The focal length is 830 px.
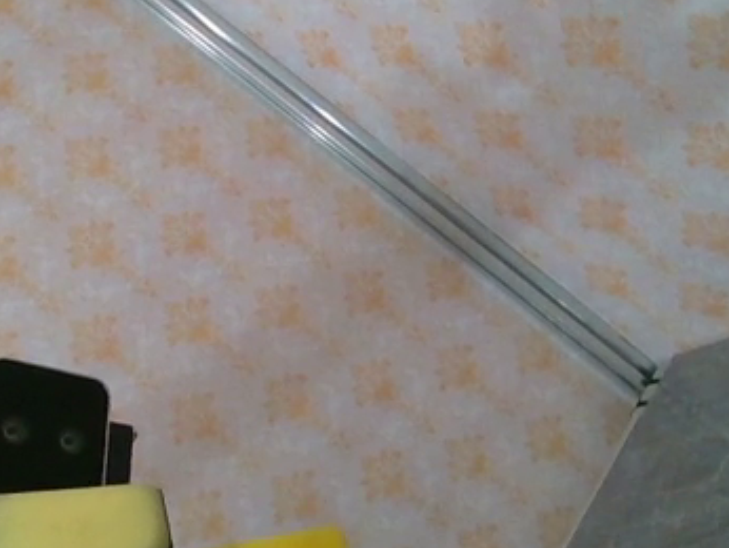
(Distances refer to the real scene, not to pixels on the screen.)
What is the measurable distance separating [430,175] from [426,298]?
0.419 feet

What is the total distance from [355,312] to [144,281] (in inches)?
8.56

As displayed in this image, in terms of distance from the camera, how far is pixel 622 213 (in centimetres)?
77.5

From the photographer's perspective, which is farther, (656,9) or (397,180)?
(397,180)

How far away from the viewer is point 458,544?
82.1cm

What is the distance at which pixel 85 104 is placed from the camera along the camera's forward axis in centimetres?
82.7

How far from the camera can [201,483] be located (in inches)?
29.70

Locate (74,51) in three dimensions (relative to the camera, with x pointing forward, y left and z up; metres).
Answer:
(0.840, 0.300, 0.230)

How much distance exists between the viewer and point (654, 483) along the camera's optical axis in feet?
2.360

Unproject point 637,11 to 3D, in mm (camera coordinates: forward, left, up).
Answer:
(610, -186, 180)

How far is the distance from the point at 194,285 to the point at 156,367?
92mm

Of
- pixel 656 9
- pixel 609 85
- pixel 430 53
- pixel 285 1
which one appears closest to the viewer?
pixel 656 9

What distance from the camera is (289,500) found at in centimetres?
77.8

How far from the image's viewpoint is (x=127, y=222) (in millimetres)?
806

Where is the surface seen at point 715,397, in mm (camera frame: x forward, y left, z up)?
(739, -299, -107)

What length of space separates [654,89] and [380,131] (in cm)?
30.0

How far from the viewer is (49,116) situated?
0.811 meters

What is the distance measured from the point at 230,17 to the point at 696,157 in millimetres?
473

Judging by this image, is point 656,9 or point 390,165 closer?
point 656,9

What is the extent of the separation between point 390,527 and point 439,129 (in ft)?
1.283

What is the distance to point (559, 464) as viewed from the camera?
881mm

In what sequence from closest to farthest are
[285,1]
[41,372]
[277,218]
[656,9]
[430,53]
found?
[41,372]
[656,9]
[430,53]
[285,1]
[277,218]
